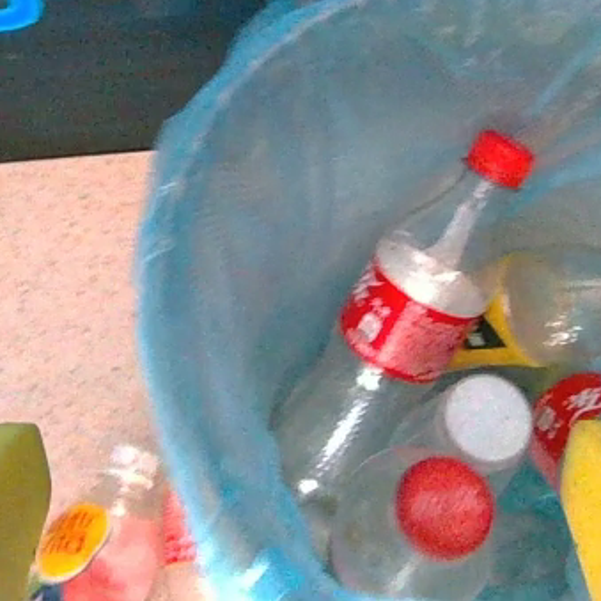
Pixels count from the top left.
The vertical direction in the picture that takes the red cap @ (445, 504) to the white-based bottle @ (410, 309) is up.
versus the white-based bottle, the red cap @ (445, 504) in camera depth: closer
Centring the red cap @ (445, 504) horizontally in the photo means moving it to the left.
